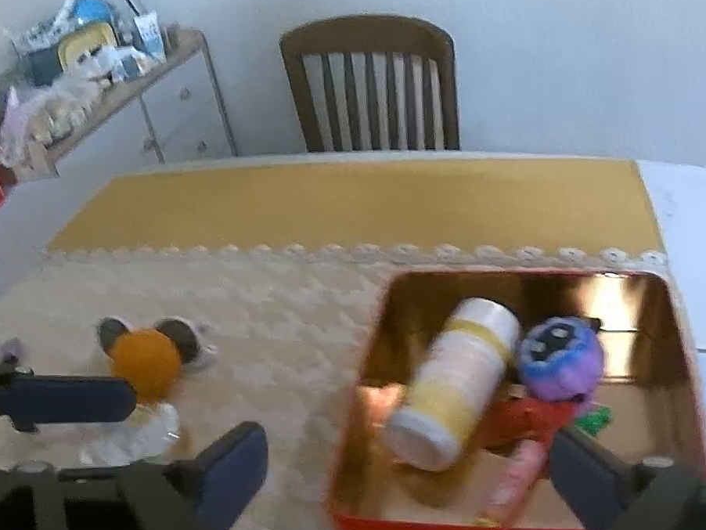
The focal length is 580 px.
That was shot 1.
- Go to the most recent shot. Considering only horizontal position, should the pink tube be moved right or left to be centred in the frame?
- Left
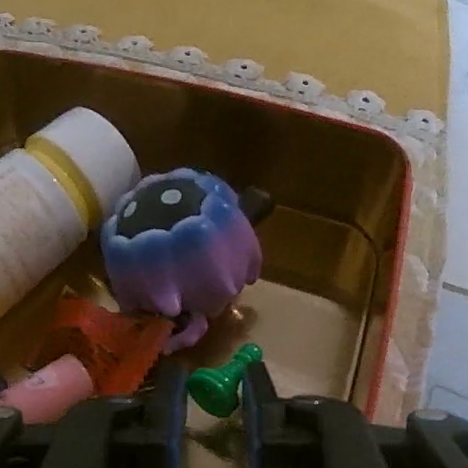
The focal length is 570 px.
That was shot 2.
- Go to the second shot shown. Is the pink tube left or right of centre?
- Left
